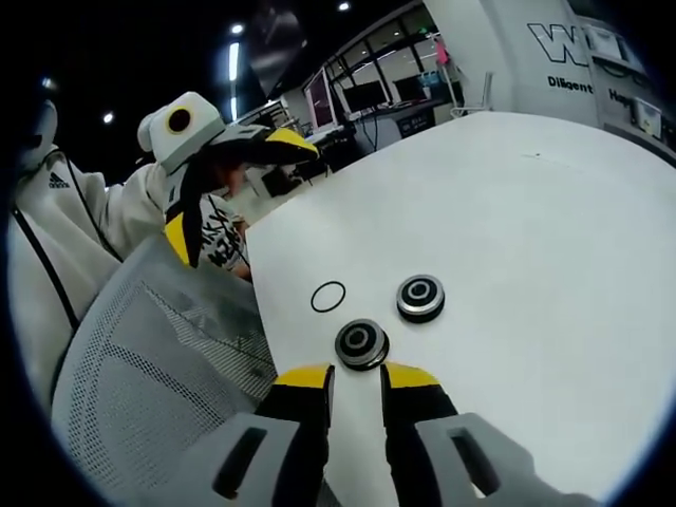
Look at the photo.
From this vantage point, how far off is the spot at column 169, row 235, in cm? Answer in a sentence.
Looking through the camera, the spot at column 169, row 235 is about 13 centimetres away.

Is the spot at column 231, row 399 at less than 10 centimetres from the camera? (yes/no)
no

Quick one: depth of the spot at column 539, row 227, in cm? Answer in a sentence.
From the lens, the spot at column 539, row 227 is about 19 centimetres away.

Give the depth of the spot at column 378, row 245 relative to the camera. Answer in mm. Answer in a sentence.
The z-distance from the camera to the spot at column 378, row 245 is 287 millimetres.

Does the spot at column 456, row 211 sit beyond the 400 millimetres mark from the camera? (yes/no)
no

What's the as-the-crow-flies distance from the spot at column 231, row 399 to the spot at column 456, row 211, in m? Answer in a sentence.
The direct distance between the spot at column 231, row 399 and the spot at column 456, row 211 works out to 0.35 metres.

